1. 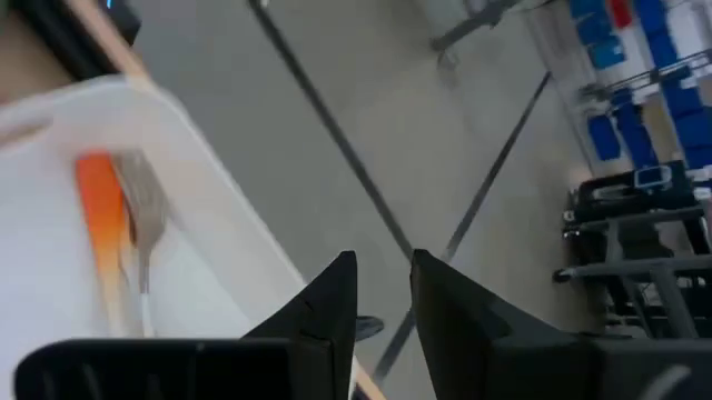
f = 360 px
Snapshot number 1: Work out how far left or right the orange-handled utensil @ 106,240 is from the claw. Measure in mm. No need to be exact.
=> 148 mm to the left
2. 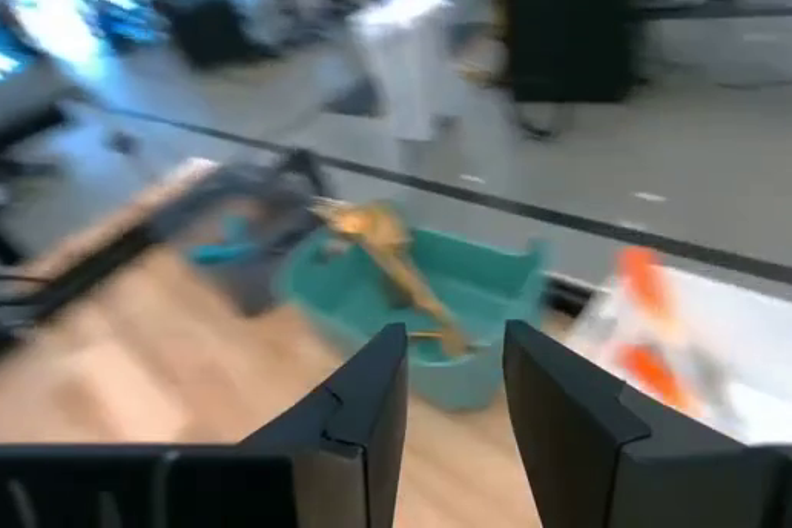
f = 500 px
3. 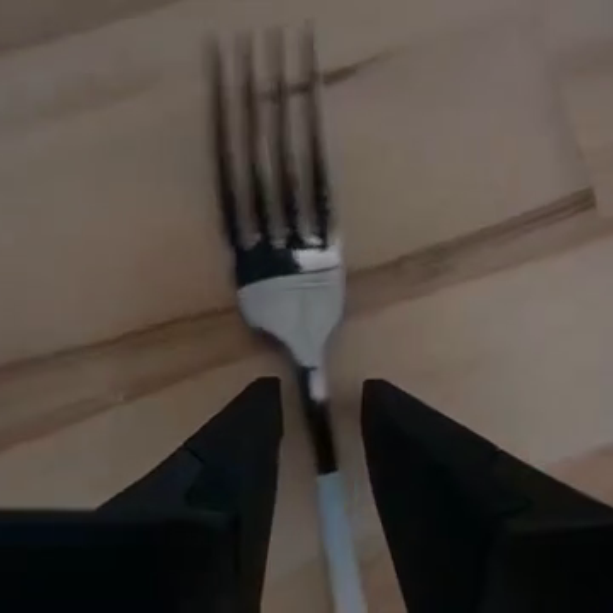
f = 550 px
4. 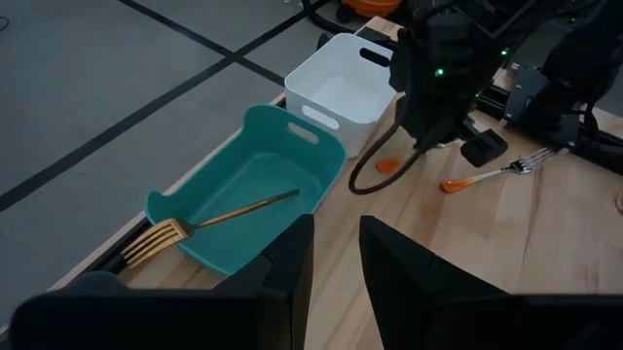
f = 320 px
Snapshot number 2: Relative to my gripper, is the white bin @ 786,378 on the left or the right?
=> Right
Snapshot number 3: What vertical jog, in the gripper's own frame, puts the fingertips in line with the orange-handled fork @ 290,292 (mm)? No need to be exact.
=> 24 mm up
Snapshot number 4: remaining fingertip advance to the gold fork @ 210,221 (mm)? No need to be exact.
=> 200 mm
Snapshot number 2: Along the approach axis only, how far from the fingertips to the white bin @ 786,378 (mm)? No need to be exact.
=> 162 mm
